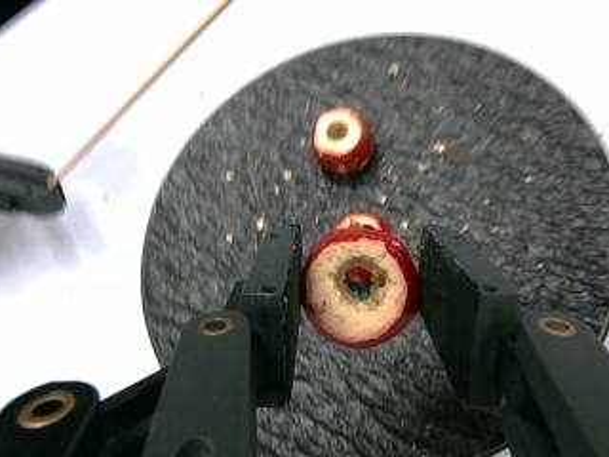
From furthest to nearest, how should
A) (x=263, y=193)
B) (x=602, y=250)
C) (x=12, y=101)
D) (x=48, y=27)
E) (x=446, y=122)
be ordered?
(x=48, y=27) > (x=12, y=101) > (x=263, y=193) > (x=446, y=122) > (x=602, y=250)

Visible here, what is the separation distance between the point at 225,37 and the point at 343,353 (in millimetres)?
240

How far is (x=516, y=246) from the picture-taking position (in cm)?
15.9

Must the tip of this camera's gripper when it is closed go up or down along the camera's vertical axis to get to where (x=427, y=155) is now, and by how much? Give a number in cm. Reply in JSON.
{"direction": "up", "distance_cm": 4.1}

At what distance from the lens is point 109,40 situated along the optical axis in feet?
1.140

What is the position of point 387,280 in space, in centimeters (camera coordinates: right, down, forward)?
(1.7, 1.1, 8.5)

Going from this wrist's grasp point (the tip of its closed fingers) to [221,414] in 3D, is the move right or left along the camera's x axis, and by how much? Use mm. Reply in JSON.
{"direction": "left", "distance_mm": 25}

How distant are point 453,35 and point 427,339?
0.173m

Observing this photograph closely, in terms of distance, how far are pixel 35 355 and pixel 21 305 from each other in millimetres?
37

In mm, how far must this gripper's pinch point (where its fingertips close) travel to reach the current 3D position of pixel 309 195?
98

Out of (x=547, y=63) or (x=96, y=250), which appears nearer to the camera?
(x=547, y=63)

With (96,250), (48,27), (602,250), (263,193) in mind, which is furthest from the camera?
(48,27)

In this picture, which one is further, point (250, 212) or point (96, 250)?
point (96, 250)

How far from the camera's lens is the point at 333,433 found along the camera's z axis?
0.150m

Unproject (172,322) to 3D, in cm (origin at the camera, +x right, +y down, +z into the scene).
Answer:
(-6.0, 4.3, 19.1)

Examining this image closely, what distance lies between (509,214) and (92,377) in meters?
0.215

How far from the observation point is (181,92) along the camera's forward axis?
0.288 meters

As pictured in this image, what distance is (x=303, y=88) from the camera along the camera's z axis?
0.226 m

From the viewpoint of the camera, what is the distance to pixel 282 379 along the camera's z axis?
0.072 m

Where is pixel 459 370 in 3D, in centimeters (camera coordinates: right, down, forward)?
(2.9, 2.7, 7.6)

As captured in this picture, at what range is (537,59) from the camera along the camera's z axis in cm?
20.4

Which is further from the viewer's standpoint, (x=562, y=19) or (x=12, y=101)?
(x=12, y=101)

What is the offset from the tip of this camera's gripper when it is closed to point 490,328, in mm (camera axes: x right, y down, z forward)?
(17, 11, -43)

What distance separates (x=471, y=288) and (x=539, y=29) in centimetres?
20.5

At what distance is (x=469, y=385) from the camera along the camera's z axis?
7.2cm

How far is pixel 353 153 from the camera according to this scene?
0.188 metres

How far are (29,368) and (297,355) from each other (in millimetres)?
160
